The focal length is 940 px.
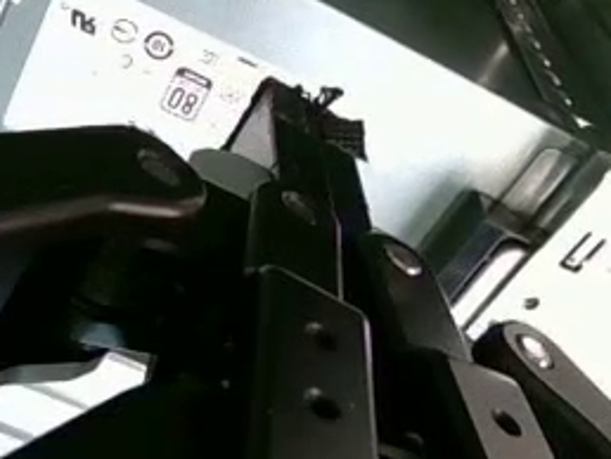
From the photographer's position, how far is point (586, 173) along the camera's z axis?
214 mm

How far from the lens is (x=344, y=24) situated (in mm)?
202

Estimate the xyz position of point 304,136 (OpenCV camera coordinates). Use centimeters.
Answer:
(0.0, -1.5, 14.9)

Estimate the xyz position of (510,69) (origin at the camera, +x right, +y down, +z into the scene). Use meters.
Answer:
(0.050, -0.039, 0.233)

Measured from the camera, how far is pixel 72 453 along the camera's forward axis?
0.250 ft

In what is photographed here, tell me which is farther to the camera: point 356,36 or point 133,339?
point 356,36

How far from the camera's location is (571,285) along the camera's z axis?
22.2 centimetres

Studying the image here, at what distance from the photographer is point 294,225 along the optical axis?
0.118 meters

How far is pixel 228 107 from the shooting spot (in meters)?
0.212

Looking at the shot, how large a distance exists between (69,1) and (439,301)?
0.117m

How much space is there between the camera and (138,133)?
0.117 metres

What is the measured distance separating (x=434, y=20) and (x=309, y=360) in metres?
0.160

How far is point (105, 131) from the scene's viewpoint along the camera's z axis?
11.4 cm

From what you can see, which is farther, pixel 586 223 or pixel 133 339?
pixel 586 223

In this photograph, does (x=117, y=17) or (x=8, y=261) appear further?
(x=117, y=17)

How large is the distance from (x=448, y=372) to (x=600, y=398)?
0.084ft

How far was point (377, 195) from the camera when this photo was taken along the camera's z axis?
0.225 metres

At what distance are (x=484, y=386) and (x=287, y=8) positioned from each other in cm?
12.0

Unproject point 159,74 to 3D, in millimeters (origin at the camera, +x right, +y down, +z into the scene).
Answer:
(-33, -35, 207)

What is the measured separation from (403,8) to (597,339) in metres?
0.277

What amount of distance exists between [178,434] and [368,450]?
17 mm
